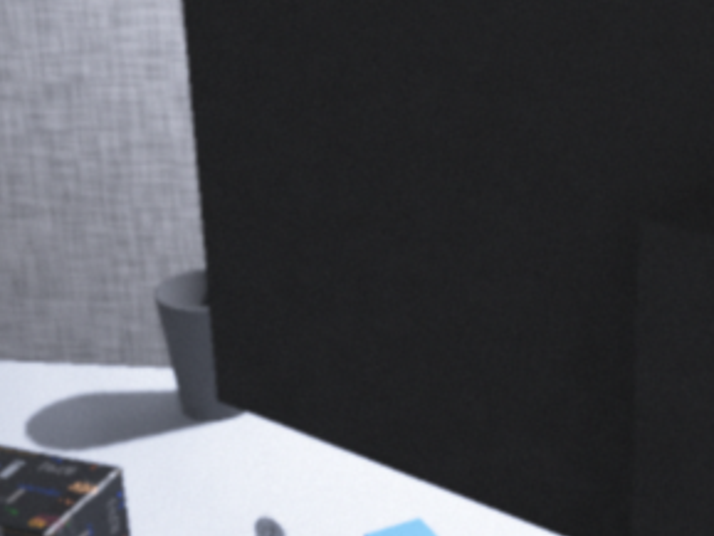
(1) Is the distance from the camera to the spot at 547,62 smaller than the distance from the camera to the spot at 235,272?
1: No 2: Yes
Solution: 2
(2) Camera distance of the spot at 591,339?
1: 220 millimeters 2: 478 millimeters 3: 1036 millimeters
Solution: 2
(3) Would you say the spot at 401,124 or the spot at 164,519 is farther from the camera?
1: the spot at 401,124 2: the spot at 164,519
Solution: 2
